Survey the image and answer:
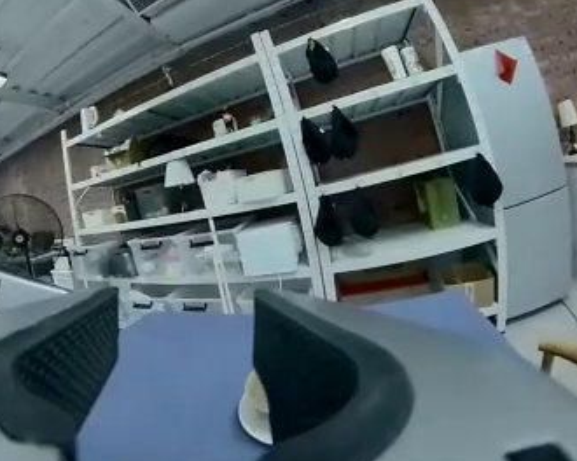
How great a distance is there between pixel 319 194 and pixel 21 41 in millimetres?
2739

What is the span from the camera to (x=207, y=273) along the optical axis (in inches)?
64.91

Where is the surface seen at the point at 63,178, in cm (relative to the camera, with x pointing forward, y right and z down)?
(245.3, -274.7, -51.3)

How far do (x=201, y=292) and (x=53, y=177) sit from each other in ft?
8.941

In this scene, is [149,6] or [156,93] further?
[156,93]

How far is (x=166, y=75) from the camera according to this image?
1.564m

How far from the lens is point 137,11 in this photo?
4.005ft

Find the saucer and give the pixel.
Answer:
(247, 412)

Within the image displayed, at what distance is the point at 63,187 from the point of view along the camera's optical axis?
247.5 centimetres

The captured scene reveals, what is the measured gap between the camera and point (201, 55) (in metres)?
1.936

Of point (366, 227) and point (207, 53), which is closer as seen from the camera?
point (366, 227)

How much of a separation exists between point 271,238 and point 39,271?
3.089 meters

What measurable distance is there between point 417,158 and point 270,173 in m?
1.151

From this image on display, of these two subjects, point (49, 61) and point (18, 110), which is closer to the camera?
point (49, 61)

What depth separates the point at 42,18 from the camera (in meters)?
0.984

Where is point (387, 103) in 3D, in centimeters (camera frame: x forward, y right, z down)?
(172.4, 71.2, -79.8)

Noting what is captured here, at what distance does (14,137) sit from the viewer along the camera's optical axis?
8.306ft

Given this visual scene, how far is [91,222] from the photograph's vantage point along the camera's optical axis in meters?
1.798
